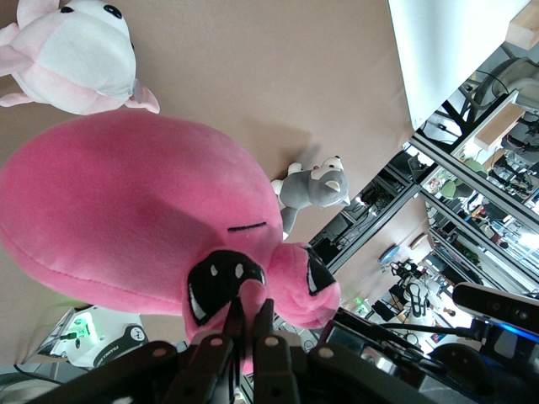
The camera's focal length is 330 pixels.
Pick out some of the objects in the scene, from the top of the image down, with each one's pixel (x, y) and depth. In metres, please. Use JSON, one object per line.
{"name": "wooden block", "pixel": [506, 119], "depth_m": 1.786}
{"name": "gray husky plush toy", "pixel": [326, 185], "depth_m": 0.828}
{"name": "blue round object", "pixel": [387, 255], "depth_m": 2.417}

